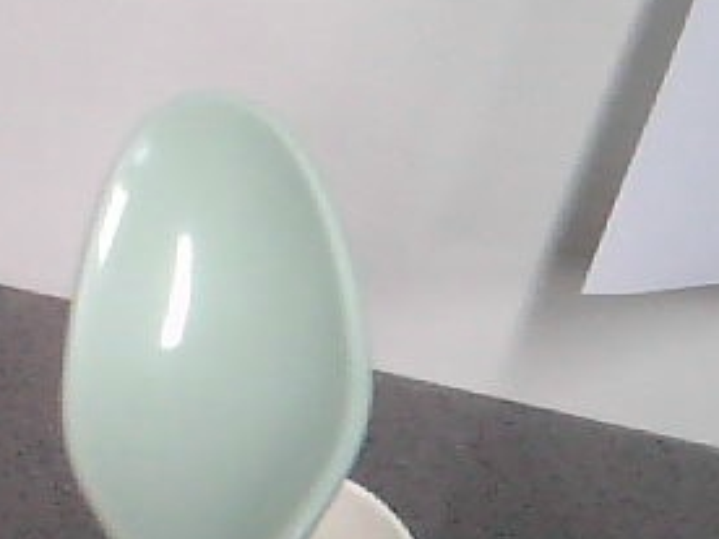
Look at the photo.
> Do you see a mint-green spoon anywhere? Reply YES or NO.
YES
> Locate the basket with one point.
No basket in view, so I can't say.
